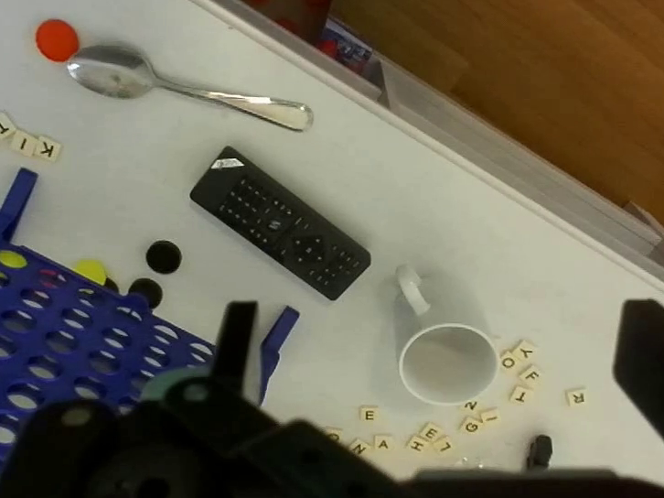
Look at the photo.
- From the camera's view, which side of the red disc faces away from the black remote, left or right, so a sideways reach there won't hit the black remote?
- Left
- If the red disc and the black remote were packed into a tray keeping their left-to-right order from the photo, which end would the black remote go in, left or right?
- Right
